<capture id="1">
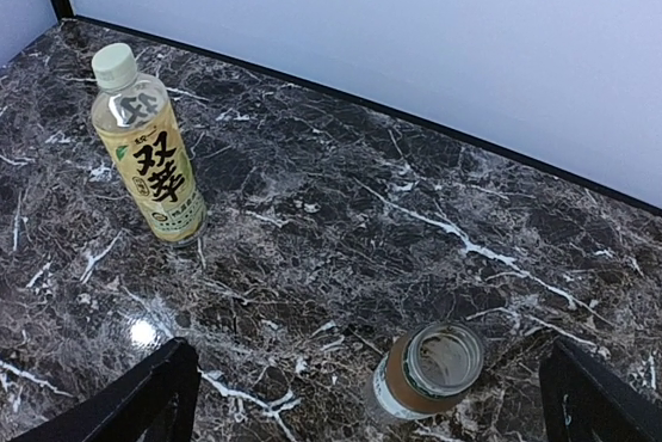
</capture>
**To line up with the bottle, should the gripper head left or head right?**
left

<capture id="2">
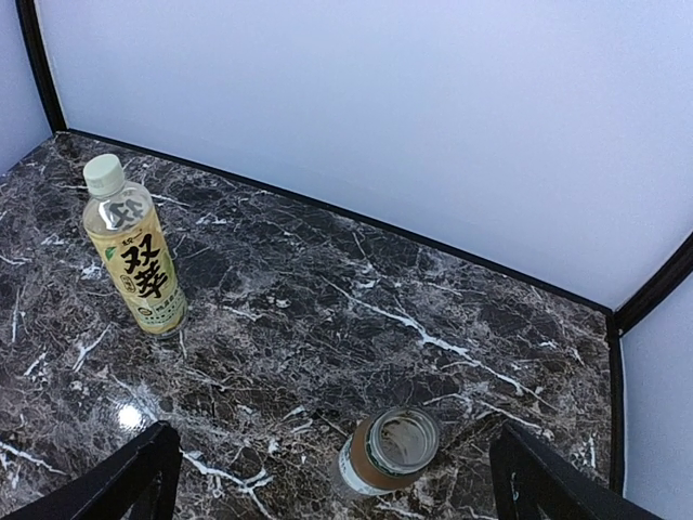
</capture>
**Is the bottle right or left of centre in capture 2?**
left

